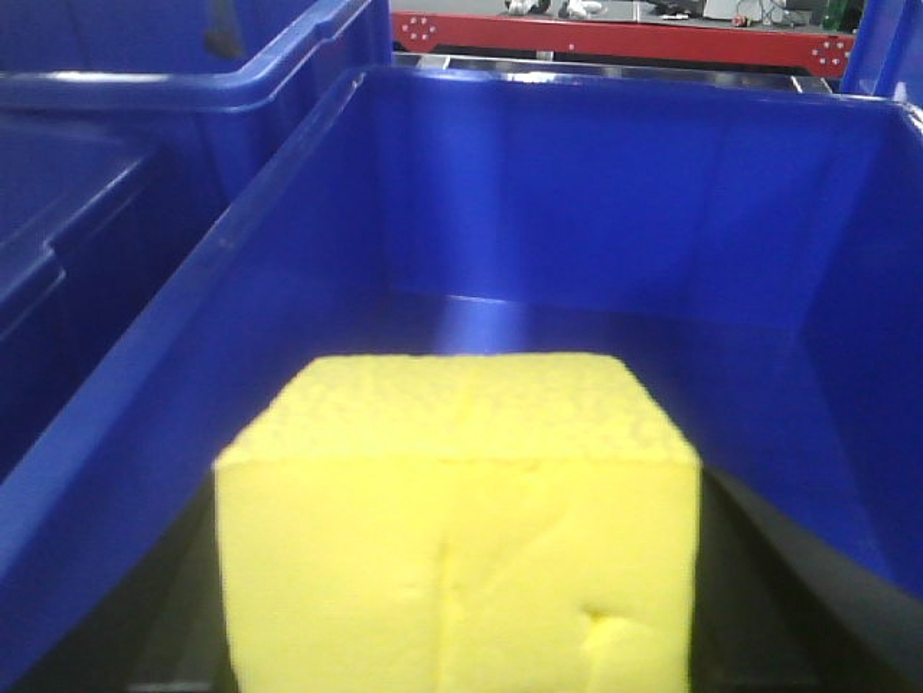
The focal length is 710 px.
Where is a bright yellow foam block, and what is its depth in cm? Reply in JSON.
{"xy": [443, 523], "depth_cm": 8.0}
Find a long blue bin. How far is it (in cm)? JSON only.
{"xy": [443, 212], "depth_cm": 50.2}
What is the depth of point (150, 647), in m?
0.07
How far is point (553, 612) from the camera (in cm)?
8.2
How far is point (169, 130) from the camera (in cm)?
38.7
